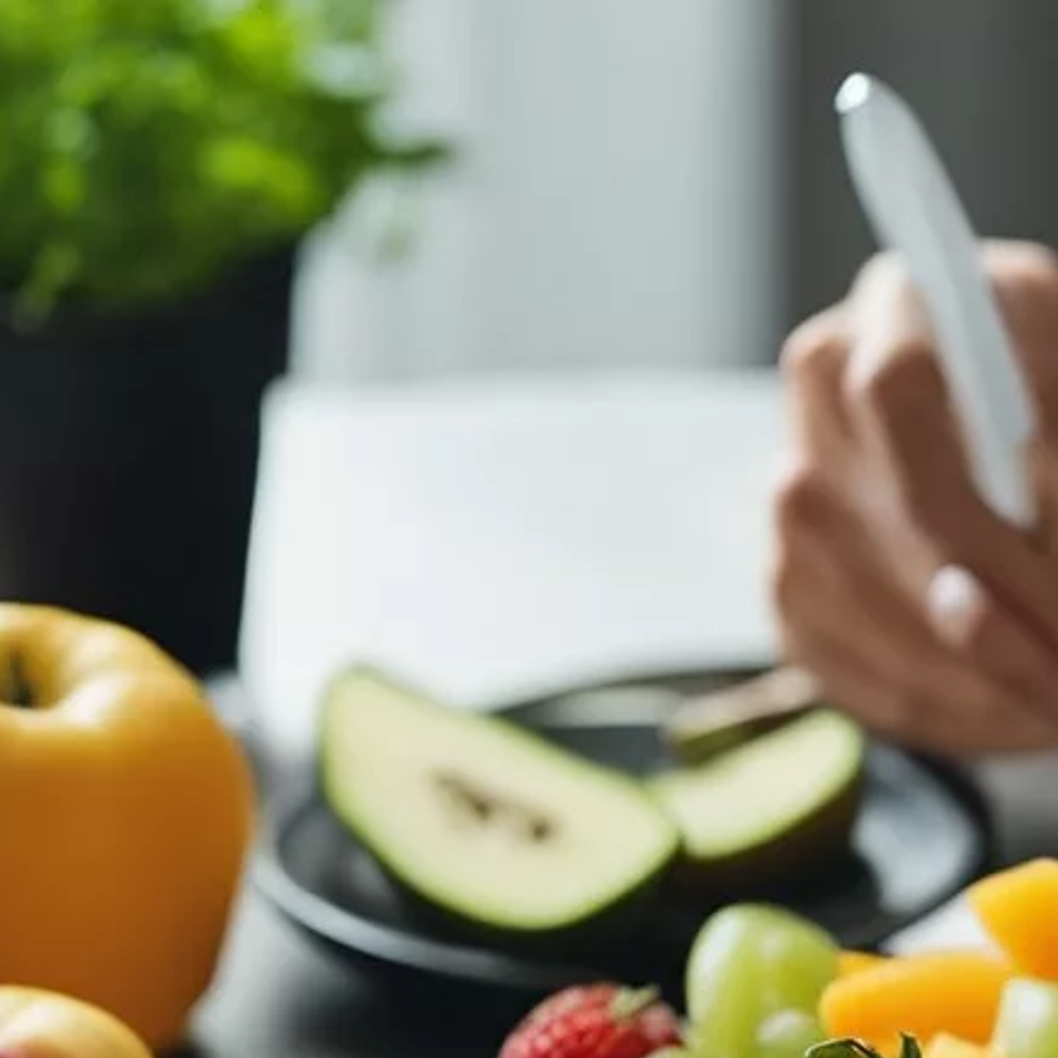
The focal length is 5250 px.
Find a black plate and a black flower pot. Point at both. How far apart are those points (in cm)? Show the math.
Black plate: at (653, 945), depth ≈ 110.7 cm
Black flower pot: at (110, 450), depth ≈ 119.6 cm
Offset in the image plane ≈ 17.5 cm
Depth offset = 119.6 − 110.7 = 8.9 cm
Distance = √(offset in the image plane² + depth offset²) = √(17.5² + 8.9²) = 19.6 cm
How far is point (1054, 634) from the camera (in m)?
1.225
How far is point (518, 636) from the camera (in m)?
1.341
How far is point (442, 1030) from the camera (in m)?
1.098
